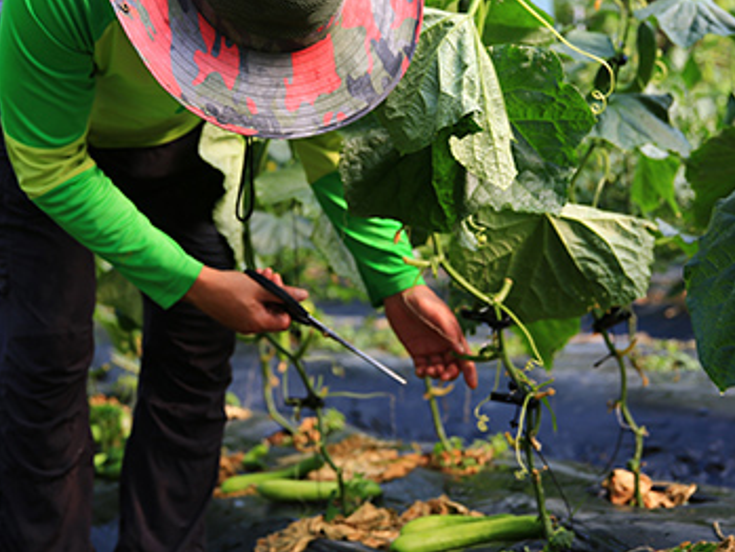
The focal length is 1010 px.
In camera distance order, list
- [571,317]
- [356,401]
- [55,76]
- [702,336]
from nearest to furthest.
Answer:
1. [702,336]
2. [55,76]
3. [571,317]
4. [356,401]

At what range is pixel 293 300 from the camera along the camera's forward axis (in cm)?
196

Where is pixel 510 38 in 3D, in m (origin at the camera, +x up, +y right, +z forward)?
(0.49, 0.30, 2.10)

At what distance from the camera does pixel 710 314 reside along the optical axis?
137cm

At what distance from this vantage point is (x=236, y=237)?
2.29 m

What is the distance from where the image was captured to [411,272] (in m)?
2.11

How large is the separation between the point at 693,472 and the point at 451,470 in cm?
84

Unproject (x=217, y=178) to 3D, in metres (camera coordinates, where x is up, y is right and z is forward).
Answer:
(0.22, -0.34, 2.29)

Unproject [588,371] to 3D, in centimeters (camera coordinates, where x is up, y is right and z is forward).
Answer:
(-40, 92, 424)

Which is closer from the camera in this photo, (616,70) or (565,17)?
(616,70)

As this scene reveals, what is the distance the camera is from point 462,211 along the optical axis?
170 centimetres

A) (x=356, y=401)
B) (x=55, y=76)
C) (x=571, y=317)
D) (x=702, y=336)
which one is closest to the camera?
(x=702, y=336)

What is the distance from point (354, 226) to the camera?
2110 millimetres

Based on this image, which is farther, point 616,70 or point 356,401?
point 356,401

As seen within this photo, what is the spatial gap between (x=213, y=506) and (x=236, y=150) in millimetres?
1044

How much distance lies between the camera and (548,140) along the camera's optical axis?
171 centimetres

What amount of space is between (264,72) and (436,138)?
294 millimetres

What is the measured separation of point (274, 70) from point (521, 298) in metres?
0.75

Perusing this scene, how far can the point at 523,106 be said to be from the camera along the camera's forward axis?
171 cm

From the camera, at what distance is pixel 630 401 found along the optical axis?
360 centimetres

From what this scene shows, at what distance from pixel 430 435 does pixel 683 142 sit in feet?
6.79

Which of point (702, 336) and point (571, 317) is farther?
point (571, 317)

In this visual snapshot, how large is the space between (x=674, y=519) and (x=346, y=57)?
4.12 feet
